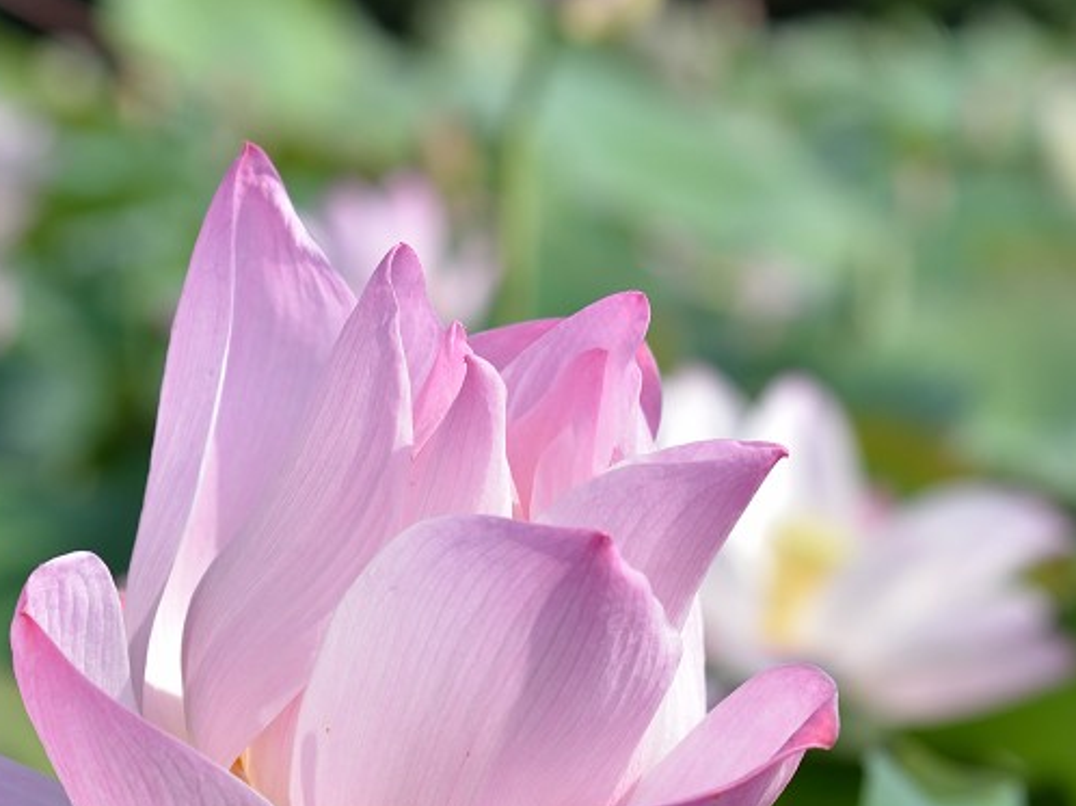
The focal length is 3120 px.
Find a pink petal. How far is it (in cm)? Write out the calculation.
Pixel: (227, 398)
Endpoints: (152, 699), (275, 171)
Size in pixels = √((275 - 152)² + (699 - 171)²) = 542 px
Real size ≈ 8.9 cm
Distance from the camera = focal length × real size / size in pixels = 3120 × 8.9 / 542 = 51.2 cm
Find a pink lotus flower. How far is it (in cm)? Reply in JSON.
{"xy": [338, 705], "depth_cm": 49.4}
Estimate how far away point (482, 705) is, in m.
0.49
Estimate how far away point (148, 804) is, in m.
0.47
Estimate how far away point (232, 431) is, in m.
0.52
